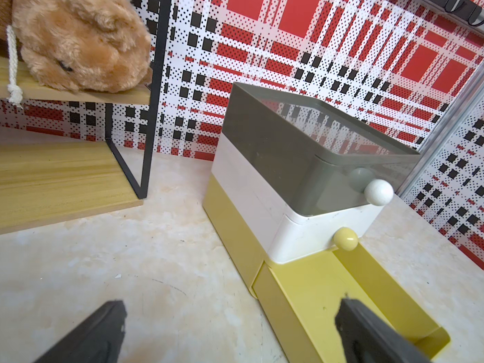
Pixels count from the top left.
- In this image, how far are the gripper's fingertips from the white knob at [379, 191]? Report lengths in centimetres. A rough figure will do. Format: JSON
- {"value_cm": 23}
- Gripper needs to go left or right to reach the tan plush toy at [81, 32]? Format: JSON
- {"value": "left"}
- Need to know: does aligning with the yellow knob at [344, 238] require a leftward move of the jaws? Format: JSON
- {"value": false}
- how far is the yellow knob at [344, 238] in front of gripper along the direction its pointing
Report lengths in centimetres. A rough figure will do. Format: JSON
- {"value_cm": 17}
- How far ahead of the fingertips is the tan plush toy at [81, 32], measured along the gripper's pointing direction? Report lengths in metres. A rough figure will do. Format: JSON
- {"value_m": 0.17}
